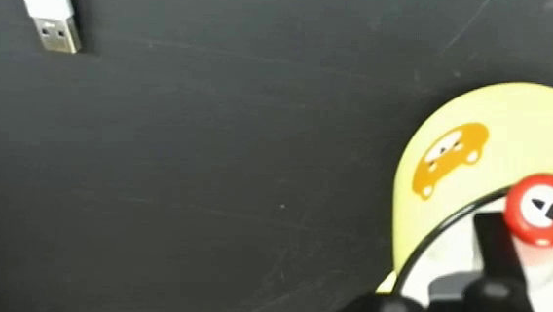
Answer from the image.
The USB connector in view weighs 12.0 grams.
[request] How much farther from the viewer is the surface at (314, 19) than the spot at (544, 207)?
[reply] 3.6 inches.
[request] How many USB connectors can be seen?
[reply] One
[request] Distance of the surface at (276, 270) from the lens?
[reply] 11.7 inches.
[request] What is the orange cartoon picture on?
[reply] The pale yellow object
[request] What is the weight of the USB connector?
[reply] The USB connector weighs 12.0 grams.
[request] I want to know how far the surface at (460, 103) is from the camera.
[reply] 9.5 inches.
[request] distance camera the spot at (522, 128)
[reply] 8.1 inches.
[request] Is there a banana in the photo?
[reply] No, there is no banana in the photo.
